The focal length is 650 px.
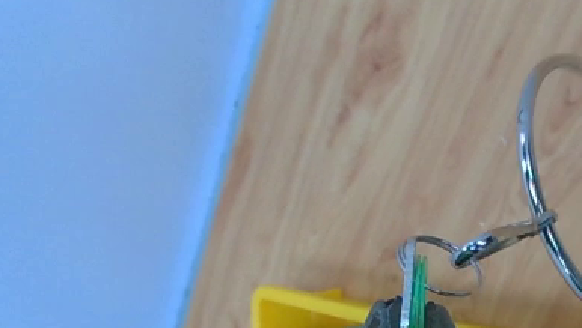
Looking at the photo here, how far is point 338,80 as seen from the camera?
0.59m

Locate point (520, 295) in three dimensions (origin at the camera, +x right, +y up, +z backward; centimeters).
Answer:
(16.4, -9.4, -44.3)

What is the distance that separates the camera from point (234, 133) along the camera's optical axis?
713mm

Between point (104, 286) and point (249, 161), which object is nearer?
point (249, 161)

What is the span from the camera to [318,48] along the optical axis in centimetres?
60.8

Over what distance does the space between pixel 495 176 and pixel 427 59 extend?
0.11 m

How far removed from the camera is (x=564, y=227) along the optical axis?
41.8 cm

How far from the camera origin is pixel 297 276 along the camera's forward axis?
63.6 centimetres

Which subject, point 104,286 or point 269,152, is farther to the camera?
point 104,286

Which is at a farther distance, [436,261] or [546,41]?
[436,261]

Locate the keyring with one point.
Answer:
(525, 163)

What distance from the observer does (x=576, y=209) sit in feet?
1.35

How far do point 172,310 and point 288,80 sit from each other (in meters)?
0.34

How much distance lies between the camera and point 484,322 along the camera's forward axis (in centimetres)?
46.6

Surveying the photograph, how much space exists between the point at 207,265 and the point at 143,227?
0.08 m

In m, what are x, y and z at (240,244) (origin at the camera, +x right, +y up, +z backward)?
(-0.051, -0.086, -0.706)

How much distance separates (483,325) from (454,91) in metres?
0.18

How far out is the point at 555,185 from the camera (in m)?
0.42

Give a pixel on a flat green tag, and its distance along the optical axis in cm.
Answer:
(416, 300), 12.0 cm
